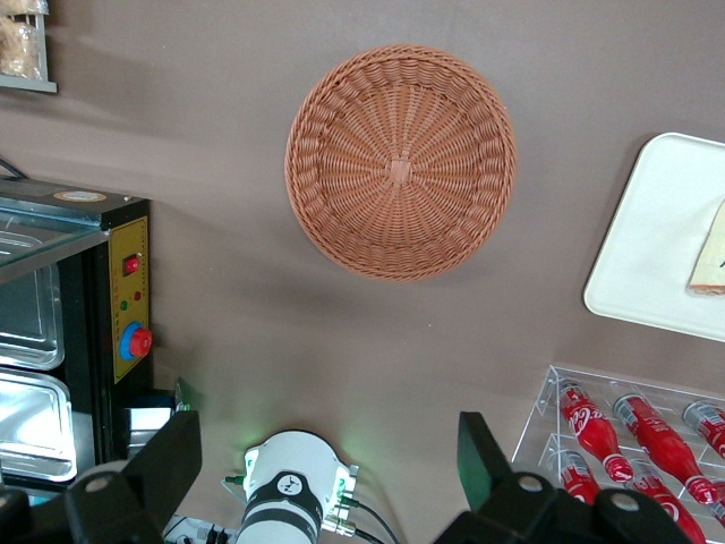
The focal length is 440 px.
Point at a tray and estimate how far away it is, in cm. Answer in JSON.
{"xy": [663, 251], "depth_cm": 62.5}
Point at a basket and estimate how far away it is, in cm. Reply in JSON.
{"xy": [399, 162], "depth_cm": 59.4}
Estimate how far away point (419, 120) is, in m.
0.576
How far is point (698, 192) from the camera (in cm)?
59.6
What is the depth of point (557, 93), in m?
0.568
